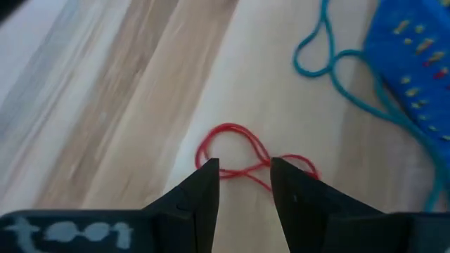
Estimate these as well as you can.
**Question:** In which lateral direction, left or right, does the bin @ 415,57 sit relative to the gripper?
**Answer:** right

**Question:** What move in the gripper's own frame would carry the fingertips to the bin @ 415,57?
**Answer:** 7.9 cm right; 5.1 cm up; 1.5 cm forward

